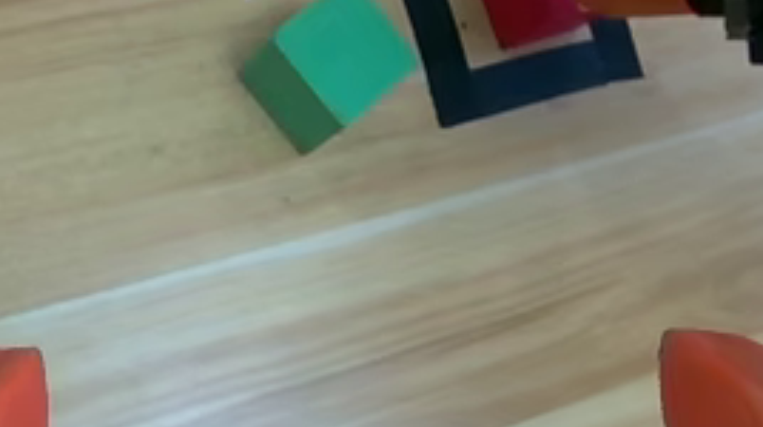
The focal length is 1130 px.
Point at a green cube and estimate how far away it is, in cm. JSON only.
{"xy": [337, 55], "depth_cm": 38.2}
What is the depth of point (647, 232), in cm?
46.4
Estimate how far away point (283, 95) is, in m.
0.40
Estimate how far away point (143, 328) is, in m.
0.39
